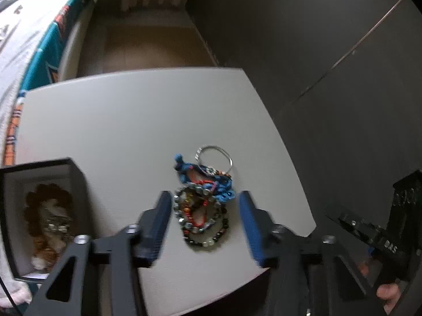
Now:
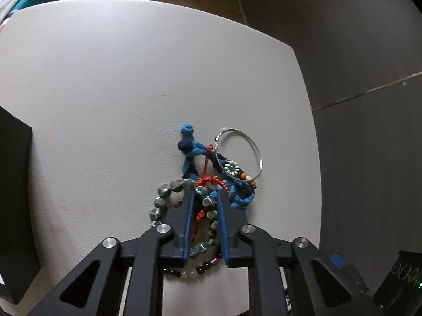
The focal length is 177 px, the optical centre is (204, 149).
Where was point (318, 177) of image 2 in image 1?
[287, 158]
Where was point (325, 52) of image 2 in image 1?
[279, 52]
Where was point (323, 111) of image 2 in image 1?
[293, 104]
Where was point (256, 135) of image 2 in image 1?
[225, 144]
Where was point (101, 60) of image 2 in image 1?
[115, 124]
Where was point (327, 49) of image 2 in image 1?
[280, 49]
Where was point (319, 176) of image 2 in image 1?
[288, 157]
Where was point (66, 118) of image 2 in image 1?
[105, 164]
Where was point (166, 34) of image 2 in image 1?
[148, 96]
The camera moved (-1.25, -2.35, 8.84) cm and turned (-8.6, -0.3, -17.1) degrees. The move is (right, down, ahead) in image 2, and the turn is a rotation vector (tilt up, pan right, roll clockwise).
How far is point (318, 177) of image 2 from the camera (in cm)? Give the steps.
In image 1: (287, 158)
Lens distortion: too large to triangulate
Depth by eye ≈ 20.8 cm
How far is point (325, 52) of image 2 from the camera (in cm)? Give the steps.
In image 1: (279, 52)
Lens distortion: too large to triangulate
Depth by eye ≈ 47.7 cm
